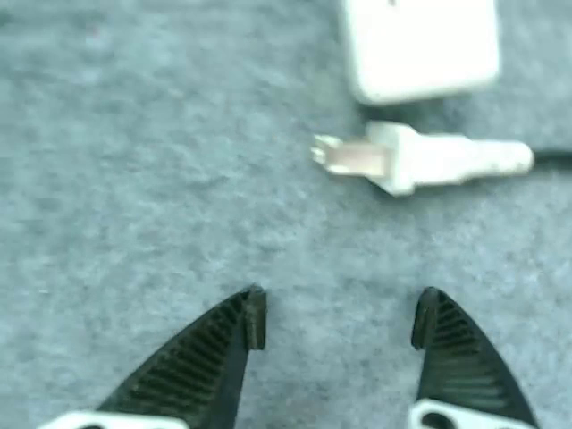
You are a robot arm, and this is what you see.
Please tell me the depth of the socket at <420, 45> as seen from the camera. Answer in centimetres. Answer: Roughly 8.2 cm.
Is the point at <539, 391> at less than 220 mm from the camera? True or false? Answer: True.
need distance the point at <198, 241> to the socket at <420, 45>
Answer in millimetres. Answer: Roughly 76 mm.
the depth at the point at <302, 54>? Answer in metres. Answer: Roughly 0.102 m.
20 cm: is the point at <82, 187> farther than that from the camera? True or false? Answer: False.
